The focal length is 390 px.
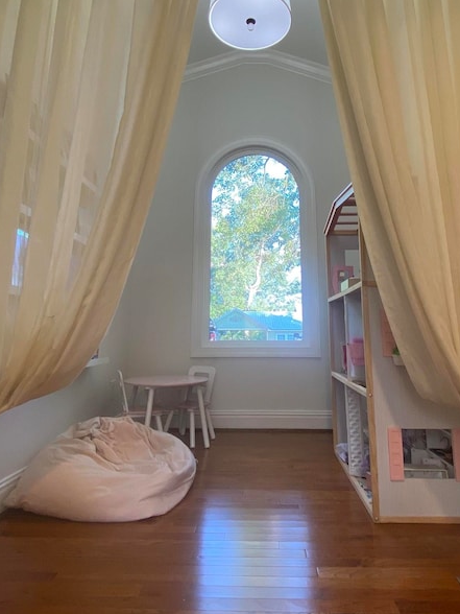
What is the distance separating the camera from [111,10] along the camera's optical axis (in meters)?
1.34

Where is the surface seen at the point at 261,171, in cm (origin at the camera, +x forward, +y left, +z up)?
(361, -31, 132)

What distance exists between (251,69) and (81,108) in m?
2.92

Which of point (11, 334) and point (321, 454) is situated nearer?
point (11, 334)

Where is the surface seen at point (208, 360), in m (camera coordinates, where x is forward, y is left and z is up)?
(3.45, 0.18, -0.44)

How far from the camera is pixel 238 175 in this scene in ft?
11.9

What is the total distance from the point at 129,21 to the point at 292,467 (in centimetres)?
239

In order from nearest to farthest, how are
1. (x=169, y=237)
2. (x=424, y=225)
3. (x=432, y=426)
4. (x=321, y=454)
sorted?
(x=424, y=225)
(x=432, y=426)
(x=321, y=454)
(x=169, y=237)

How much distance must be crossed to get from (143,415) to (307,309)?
61.7 inches

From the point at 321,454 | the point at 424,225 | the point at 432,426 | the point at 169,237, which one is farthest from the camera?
the point at 169,237

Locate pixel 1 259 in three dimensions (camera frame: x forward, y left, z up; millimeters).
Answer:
(1289, 728, 162)

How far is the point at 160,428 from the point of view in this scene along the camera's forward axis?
2830 millimetres

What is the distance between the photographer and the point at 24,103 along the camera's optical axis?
132 cm

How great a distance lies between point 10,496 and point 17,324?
3.51 ft

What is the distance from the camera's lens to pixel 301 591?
129 centimetres

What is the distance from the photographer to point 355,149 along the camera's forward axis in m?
1.32

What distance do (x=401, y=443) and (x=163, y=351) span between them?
224cm

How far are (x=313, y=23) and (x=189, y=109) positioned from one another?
136 centimetres

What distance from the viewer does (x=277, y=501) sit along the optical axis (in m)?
1.94

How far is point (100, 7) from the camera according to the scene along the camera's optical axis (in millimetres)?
1324

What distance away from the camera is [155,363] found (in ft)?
11.5

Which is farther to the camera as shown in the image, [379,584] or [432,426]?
[432,426]
